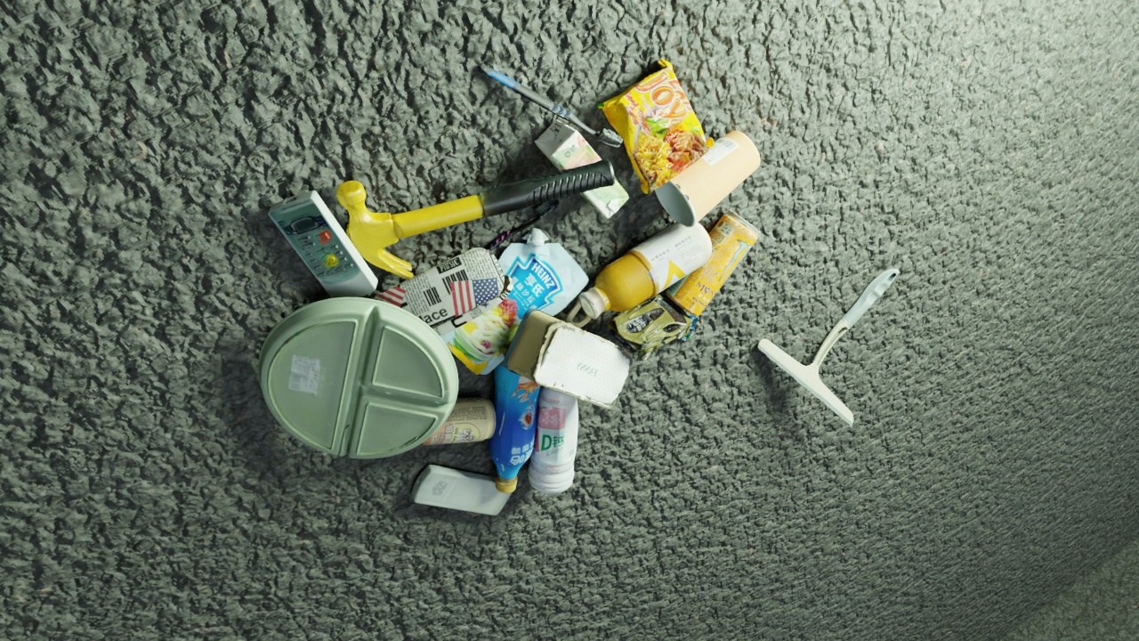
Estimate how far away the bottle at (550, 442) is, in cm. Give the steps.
Edge pixels: (562, 392), (547, 494)
Real span ≈ 14.4 cm
Span in the image = sqrt((562 - 547)^2 + (494 - 392)^2) = 103 px
Focal length ≈ 820 px
Distance = focal length * real span / span in the image = 820 * 14.4 / 103 = 114.6 cm
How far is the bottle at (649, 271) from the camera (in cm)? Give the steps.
Edge pixels: (569, 318), (707, 232)
Real span ≈ 21.2 cm
Span in the image = sqrt((707 - 569)^2 + (318 - 232)^2) = 163 px
Distance = focal length * real span / span in the image = 820 * 21.2 / 163 = 106.7 cm
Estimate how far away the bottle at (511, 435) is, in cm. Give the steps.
Edge pixels: (517, 373), (509, 493)
Real span ≈ 16.2 cm
Span in the image = sqrt((517 - 509)^2 + (493 - 373)^2) = 120 px
Distance = focal length * real span / span in the image = 820 * 16.2 / 120 = 110.7 cm
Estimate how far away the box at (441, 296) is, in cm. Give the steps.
Edge pixels: (380, 300), (487, 249)
Real span ≈ 13.6 cm
Span in the image = sqrt((487 - 380)^2 + (300 - 249)^2) = 119 px
Distance = focal length * real span / span in the image = 820 * 13.6 / 119 = 93.7 cm
